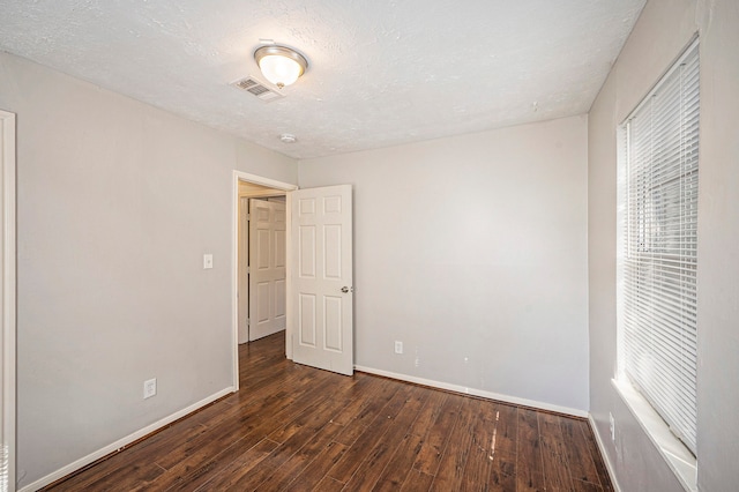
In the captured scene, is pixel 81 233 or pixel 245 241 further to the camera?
pixel 245 241

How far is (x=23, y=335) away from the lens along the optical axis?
1.75 m

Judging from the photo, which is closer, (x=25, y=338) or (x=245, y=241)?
(x=25, y=338)

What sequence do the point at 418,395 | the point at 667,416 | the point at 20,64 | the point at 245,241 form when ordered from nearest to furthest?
the point at 667,416, the point at 20,64, the point at 418,395, the point at 245,241

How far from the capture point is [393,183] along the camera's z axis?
132 inches

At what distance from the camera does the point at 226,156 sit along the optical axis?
9.73ft

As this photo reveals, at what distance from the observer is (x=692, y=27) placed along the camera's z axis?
102cm

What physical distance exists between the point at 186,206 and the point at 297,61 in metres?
1.60

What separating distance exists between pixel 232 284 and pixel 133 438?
133 cm

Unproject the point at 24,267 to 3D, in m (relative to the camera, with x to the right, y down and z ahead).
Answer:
(-1.94, 0.12, 1.76)

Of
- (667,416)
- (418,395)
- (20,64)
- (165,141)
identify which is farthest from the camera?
(418,395)

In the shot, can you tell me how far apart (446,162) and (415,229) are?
726 millimetres

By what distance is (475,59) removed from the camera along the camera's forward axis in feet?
5.83

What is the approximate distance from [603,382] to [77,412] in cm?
340

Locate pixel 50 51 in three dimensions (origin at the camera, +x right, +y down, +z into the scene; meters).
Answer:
(-1.74, -1.06, 1.71)

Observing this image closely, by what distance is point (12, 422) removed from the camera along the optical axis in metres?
1.70

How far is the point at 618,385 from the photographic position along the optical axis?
173 centimetres

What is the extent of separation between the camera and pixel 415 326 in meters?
3.24

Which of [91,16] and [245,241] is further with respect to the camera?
[245,241]

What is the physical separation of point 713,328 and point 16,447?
3.15m

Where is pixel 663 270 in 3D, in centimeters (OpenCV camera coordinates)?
(127, 11, 135)

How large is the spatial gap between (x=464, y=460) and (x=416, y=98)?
2.50m

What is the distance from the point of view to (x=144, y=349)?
2.33 m
